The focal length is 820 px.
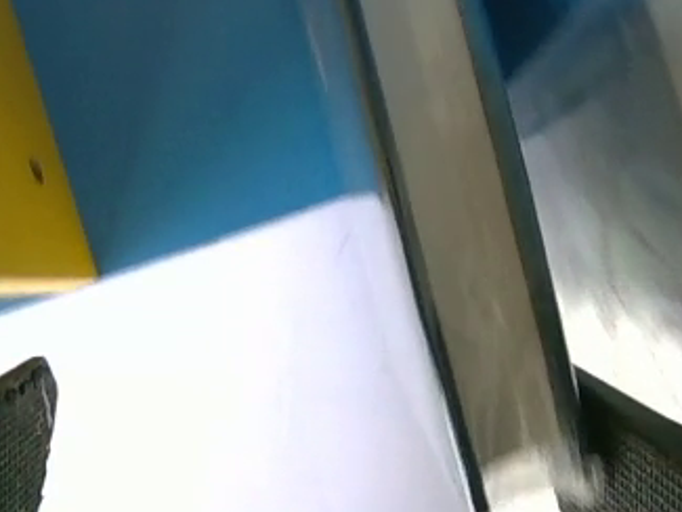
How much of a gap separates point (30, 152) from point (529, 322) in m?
0.188

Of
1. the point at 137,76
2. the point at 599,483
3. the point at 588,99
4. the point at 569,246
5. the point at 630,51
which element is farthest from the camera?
the point at 137,76

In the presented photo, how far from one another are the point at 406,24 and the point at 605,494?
0.070 m

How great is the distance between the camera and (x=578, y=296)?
0.707 feet

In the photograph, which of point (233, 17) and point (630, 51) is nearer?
point (630, 51)

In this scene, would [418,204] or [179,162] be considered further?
[179,162]

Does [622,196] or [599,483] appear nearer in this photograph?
[599,483]

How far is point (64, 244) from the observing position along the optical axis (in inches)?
9.71

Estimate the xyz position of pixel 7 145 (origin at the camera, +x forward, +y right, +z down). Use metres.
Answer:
(0.224, -0.093, -0.031)

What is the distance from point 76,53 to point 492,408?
8.52 inches

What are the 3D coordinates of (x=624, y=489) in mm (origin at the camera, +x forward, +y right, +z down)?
(109, 37, 31)

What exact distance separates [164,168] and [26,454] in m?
0.156

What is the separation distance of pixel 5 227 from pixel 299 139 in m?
0.104

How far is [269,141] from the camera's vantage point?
273mm

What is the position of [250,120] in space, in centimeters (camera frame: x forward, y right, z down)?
(27.2, -3.0, -4.5)

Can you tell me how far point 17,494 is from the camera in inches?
4.84

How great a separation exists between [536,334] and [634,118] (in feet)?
0.205

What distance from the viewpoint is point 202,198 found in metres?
0.272

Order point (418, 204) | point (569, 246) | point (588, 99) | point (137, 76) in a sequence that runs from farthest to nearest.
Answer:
1. point (137, 76)
2. point (569, 246)
3. point (588, 99)
4. point (418, 204)

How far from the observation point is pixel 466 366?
9.9cm

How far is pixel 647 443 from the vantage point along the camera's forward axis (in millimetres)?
103

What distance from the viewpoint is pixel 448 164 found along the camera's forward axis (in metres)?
0.096

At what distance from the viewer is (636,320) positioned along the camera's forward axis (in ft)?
0.585
